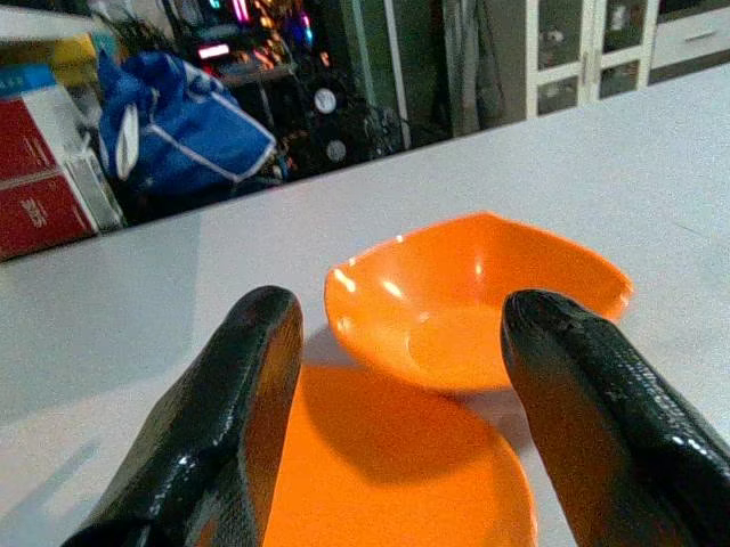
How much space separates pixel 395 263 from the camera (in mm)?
352

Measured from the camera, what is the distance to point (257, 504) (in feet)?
0.228

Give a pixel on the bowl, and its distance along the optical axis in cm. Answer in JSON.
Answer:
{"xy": [478, 295], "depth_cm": 34.4}

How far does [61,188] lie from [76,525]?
1.910 feet

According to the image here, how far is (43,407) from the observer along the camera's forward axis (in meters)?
0.357

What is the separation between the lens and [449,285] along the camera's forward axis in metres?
0.351

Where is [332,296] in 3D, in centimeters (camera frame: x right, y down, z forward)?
(-2.2, 1.9, 31.2)

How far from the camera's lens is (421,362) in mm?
308

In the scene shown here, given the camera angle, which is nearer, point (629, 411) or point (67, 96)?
point (629, 411)

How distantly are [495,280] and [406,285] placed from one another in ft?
0.214

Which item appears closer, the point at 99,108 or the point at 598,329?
the point at 598,329

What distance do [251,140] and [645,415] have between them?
81.8 centimetres

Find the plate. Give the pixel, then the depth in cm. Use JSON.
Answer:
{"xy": [387, 478], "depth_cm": 23.9}

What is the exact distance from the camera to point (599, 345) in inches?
2.81

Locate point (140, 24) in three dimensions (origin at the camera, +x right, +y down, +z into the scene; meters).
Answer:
(-0.505, -0.551, 1.038)

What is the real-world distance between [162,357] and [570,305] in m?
0.369

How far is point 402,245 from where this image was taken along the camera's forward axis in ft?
1.170

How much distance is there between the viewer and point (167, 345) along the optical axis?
397mm

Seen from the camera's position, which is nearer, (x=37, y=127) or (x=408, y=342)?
(x=408, y=342)
